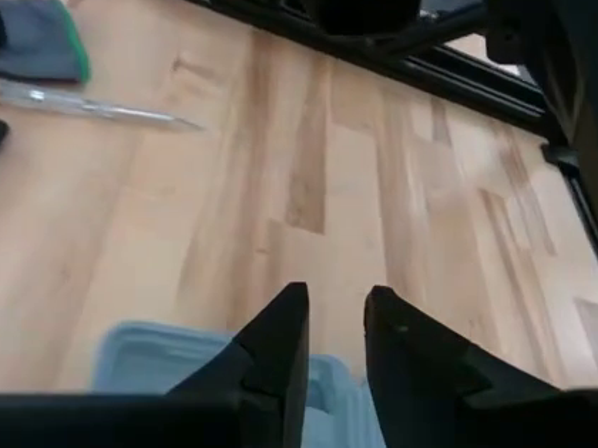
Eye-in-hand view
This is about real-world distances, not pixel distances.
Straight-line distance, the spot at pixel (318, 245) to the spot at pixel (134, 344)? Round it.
~14 cm.
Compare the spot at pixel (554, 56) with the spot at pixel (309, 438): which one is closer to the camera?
The spot at pixel (554, 56).
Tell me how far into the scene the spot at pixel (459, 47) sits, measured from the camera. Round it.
~56 cm.
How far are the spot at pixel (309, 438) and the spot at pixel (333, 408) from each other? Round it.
~2 cm.
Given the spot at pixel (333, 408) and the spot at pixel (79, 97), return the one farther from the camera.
The spot at pixel (79, 97).
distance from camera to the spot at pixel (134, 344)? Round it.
~22 cm.
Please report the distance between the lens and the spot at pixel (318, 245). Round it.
~31 cm.
